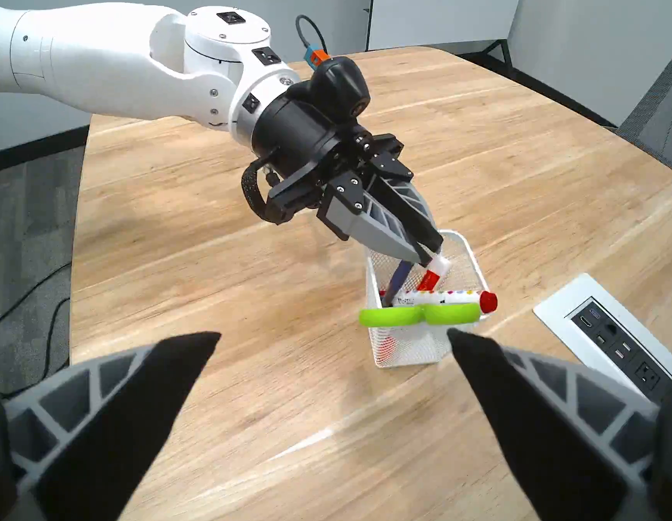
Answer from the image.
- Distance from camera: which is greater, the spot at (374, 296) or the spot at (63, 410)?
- the spot at (374, 296)
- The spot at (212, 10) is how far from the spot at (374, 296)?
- 29.2 cm
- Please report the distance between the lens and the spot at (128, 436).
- 7.6 cm
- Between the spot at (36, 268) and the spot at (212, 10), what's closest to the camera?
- the spot at (212, 10)
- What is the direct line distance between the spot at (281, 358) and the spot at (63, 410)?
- 31.8 cm
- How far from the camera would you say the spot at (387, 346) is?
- 34.1 cm
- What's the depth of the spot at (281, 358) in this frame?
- 37.6 cm
